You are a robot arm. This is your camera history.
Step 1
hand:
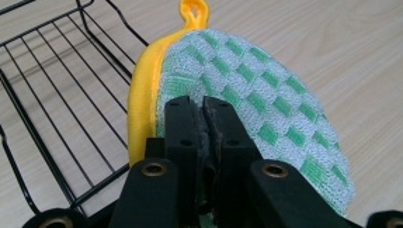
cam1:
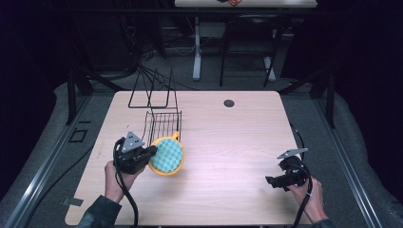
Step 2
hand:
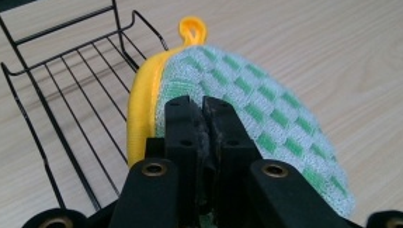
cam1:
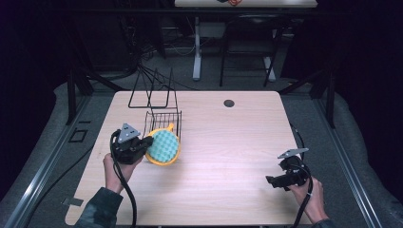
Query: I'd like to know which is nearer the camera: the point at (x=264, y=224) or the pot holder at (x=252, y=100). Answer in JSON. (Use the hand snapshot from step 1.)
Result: {"value": "point at (x=264, y=224)"}
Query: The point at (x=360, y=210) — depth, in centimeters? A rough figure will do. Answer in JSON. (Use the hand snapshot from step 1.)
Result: {"value_cm": 24}
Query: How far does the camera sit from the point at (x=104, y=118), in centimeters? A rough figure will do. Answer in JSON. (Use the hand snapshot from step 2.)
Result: {"value_cm": 29}
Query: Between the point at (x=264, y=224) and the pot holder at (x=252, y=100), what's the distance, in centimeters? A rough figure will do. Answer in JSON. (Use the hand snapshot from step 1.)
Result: {"value_cm": 9}
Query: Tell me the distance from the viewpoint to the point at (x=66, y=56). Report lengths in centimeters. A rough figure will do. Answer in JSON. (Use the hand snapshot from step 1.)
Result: {"value_cm": 32}
